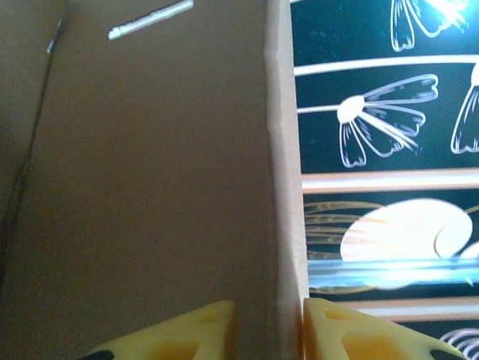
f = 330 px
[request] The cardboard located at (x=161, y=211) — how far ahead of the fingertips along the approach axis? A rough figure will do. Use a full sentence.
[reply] Only counting the approach direction, the cardboard located at (x=161, y=211) is forward of the fingertip plane by 0.07 m.
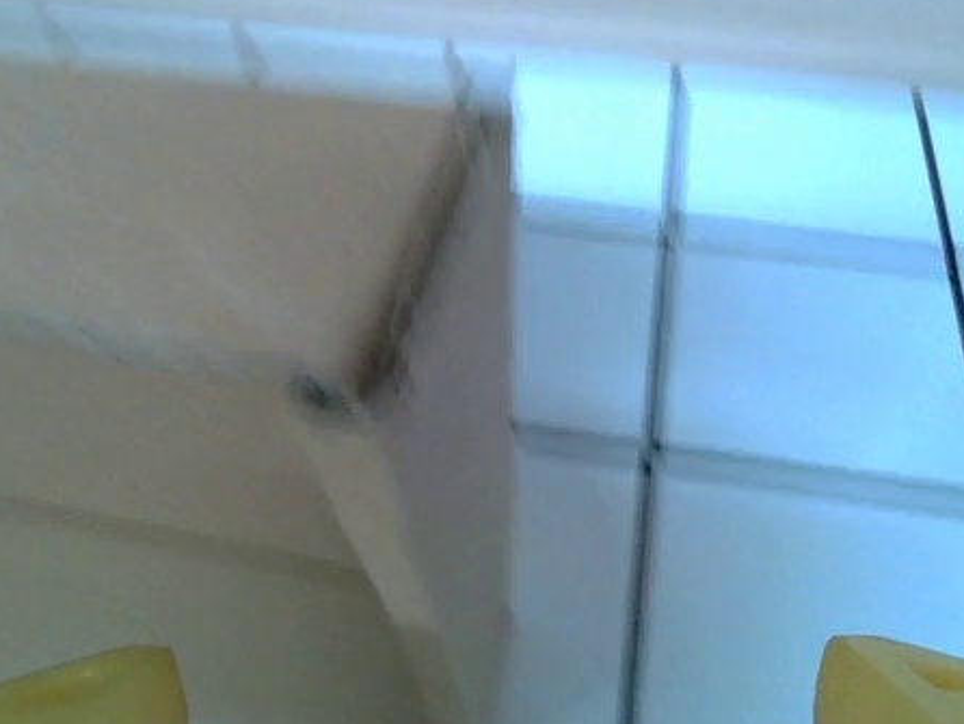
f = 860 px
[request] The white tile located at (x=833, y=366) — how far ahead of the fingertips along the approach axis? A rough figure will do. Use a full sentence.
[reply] Only counting the approach direction, the white tile located at (x=833, y=366) is forward of the fingertip plane by 0.18 m.
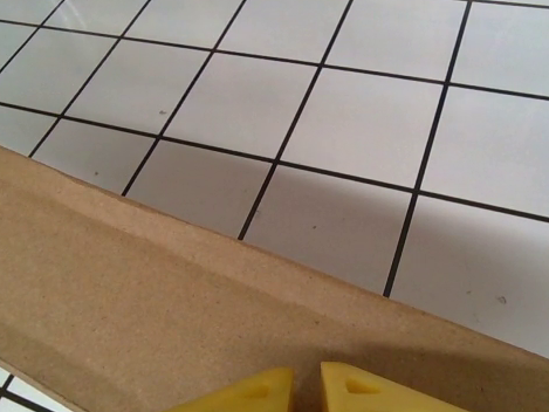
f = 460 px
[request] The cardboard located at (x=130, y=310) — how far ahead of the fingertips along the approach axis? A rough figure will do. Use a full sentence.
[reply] Only counting the approach direction, the cardboard located at (x=130, y=310) is forward of the fingertip plane by 0.02 m.
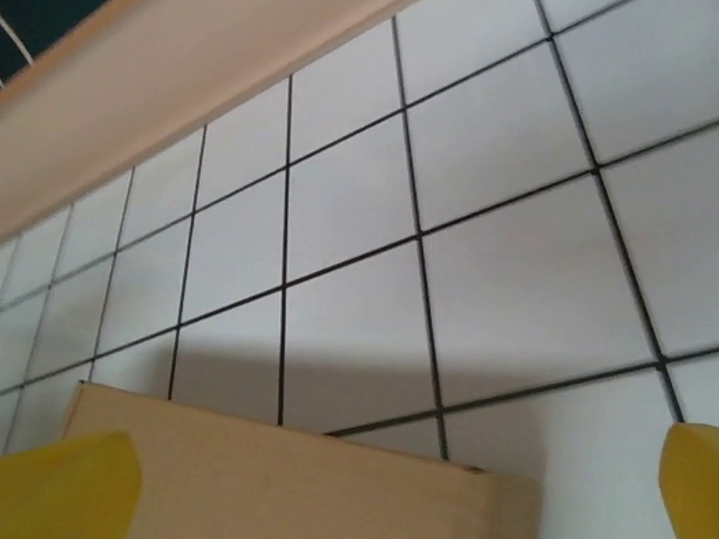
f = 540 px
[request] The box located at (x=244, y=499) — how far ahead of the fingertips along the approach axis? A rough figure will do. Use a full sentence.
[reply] Only counting the approach direction, the box located at (x=244, y=499) is forward of the fingertip plane by 0.10 m.
